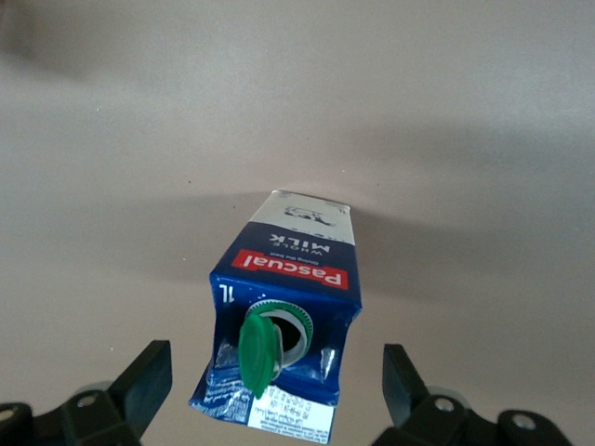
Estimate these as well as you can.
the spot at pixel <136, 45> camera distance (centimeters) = 31.1
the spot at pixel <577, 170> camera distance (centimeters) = 31.2
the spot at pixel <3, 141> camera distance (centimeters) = 34.8
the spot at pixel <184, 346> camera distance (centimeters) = 40.2
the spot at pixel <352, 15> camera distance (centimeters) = 29.1
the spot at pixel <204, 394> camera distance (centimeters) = 16.7
